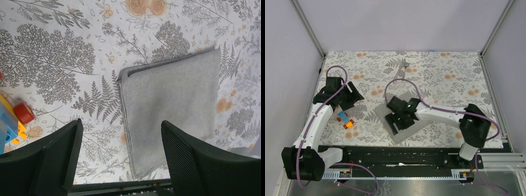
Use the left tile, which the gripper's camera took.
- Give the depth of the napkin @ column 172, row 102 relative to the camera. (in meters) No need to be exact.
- 0.38 meters
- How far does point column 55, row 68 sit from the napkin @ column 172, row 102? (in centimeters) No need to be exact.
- 24 centimeters
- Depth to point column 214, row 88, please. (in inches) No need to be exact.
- 17 inches
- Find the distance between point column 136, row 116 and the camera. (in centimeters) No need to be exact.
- 34 centimeters
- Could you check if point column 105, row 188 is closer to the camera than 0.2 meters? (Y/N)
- N
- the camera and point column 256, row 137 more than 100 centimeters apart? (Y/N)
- N
